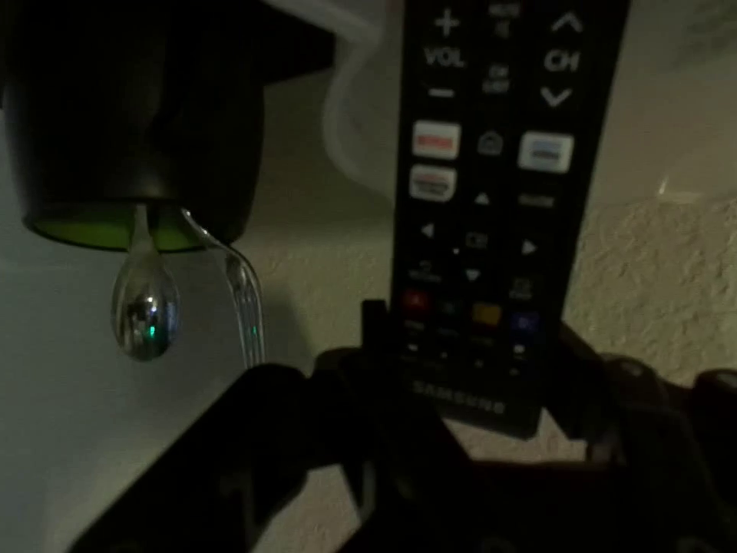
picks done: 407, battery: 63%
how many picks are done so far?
407 picks are done so far.
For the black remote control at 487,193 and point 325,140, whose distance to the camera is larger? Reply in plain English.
Point 325,140 is farther.
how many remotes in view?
just one
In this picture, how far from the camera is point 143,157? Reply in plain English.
Roughly 7.7 in from the viewpoint.
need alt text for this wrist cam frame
A dim view of a Samsung remote at a dark gripper, with a spoon and fork sticking out of a dark cup nearby.
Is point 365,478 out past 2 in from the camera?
yes
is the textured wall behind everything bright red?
no, it's a pale off-white or beige
